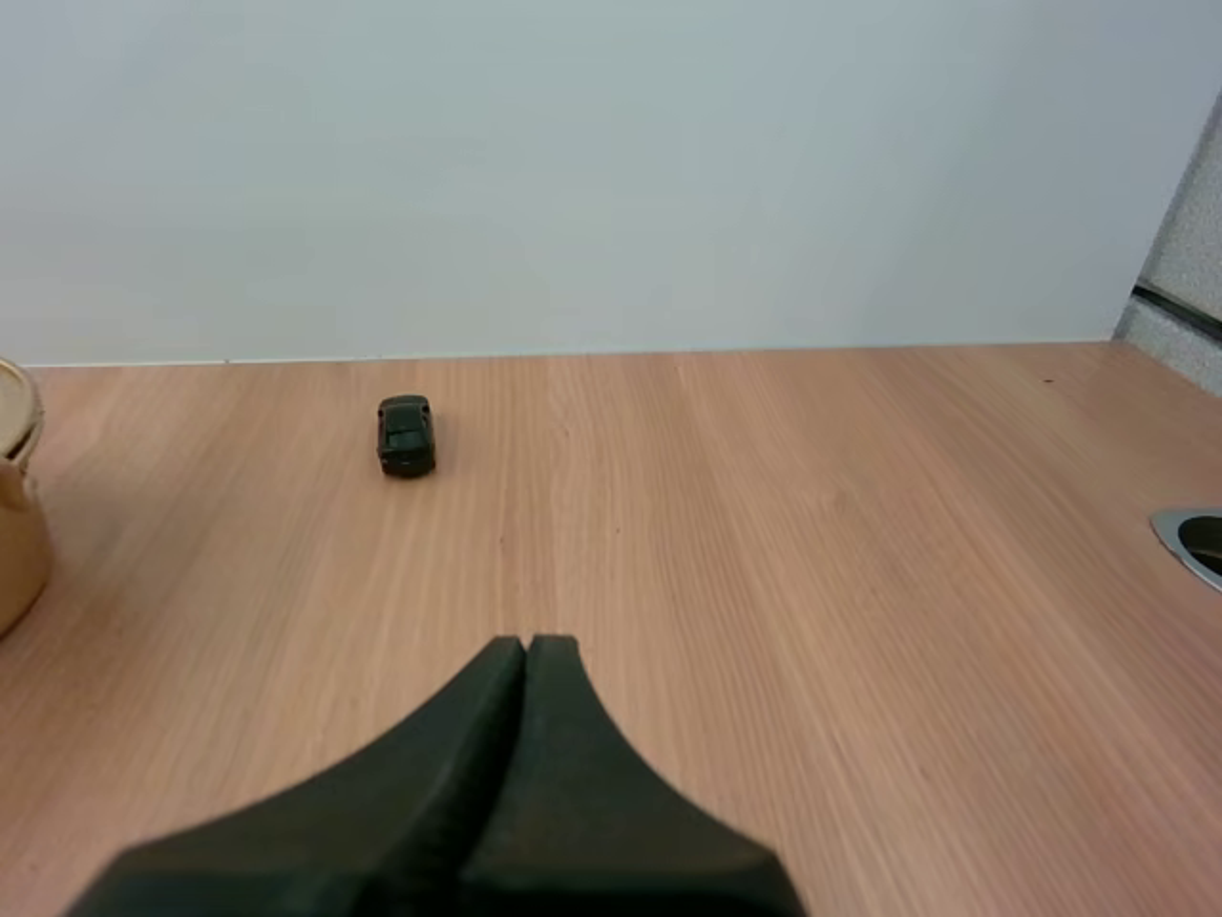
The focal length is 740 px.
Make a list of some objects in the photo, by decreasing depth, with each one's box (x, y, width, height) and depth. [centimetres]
black toy car: [378, 395, 57, 83], 37.7 cm
tan pot: [0, 359, 52, 275], 28.2 cm

